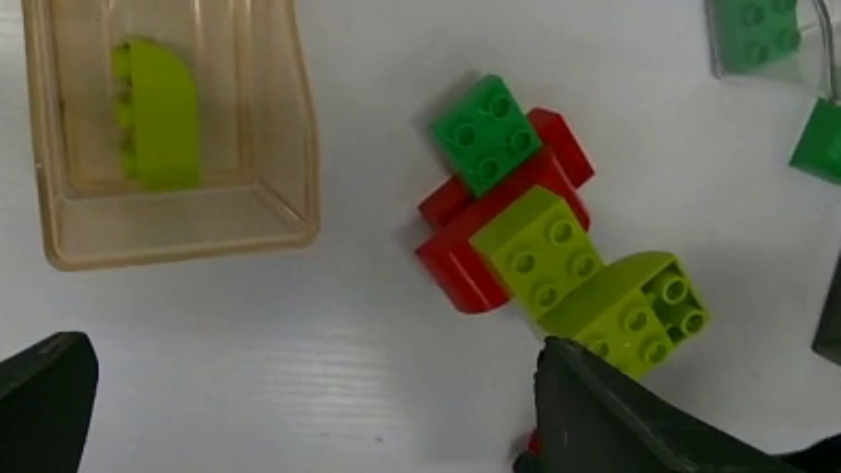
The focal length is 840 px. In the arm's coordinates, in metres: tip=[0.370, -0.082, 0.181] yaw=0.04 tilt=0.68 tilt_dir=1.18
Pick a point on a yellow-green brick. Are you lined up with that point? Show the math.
Yellow-green brick: at (538, 249)
Going straight down, the gripper lands at: (181, 206)
Offset right in the picture ≈ 0.113 m
Offset up in the picture ≈ -0.015 m
Picture right, in the arm's axes = (cos(yaw), sin(yaw)) = (cos(0.04), sin(0.04)) = (0.999, 0.040)
Picture up, in the arm's axes = (-sin(yaw), cos(yaw)) = (-0.040, 0.999)
Move = offset right × picture right + offset up × picture up = 0.113 × (0.999, 0.040) + (-0.015) × (-0.040, 0.999) = (0.113, -0.010) m
Goal = tip + move = (0.370, -0.082) + (0.113, -0.010) = (0.483, -0.092) m
Length of the move = √(0.113² + (-0.010)²) = 0.113 m
Lined up (within 0.02 m)? 0.113 ≥ 0.02, so no
